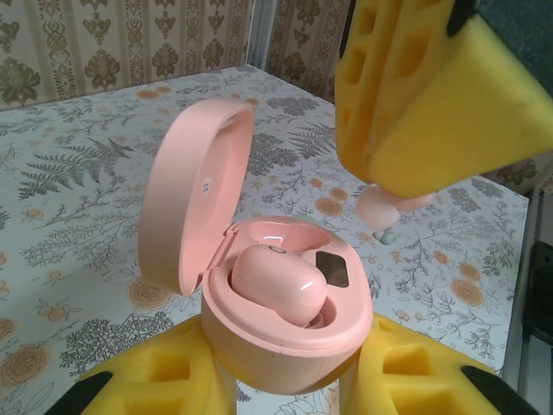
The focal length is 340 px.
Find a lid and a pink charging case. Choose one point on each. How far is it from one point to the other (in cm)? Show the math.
Lid: pixel (186, 198), depth ≈ 5.3 cm
Pink charging case: pixel (285, 333), depth ≈ 6.2 cm
Difference in the image plane ≈ 2.9 cm
Depth difference = 6.2 − 5.3 = 0.9 cm
Straight-line distance = √(difference in the image plane² + depth difference²) = √(2.9² + 0.9²) = 3.0 cm
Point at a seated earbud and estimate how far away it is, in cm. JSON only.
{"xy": [276, 284], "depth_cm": 6.7}
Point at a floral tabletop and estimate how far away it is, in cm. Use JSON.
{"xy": [78, 173], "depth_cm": 42.1}
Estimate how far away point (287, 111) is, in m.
0.697
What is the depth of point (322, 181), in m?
0.525
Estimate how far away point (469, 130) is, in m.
0.067
